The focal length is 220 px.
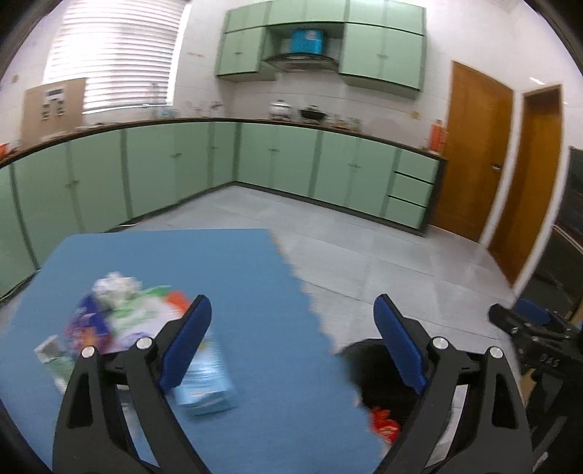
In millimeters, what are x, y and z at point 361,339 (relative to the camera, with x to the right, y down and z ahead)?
(287, 424, 861)

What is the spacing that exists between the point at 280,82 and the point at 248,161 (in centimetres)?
116.1

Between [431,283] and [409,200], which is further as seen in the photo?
[409,200]

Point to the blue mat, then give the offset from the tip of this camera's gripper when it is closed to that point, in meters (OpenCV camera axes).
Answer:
(255, 277), offset (-0.060, 0.024, 0.214)

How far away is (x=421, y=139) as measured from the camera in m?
1.999

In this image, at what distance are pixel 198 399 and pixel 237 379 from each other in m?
0.058

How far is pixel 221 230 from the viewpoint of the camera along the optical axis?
0.466 metres

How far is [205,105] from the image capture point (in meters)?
2.209

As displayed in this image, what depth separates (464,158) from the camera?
1854mm

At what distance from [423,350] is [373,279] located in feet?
4.204

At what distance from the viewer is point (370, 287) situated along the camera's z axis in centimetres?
118.2

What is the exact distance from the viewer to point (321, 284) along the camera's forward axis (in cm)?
116.9

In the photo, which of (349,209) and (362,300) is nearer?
(362,300)

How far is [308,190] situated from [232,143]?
3.228 ft

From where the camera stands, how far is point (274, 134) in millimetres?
2088

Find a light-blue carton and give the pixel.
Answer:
(204, 387)

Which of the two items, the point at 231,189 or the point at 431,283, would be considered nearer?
the point at 431,283

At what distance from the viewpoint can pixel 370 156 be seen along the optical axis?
5.978 ft

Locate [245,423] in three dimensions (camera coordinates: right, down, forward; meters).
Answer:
(-0.045, 0.171, 0.154)
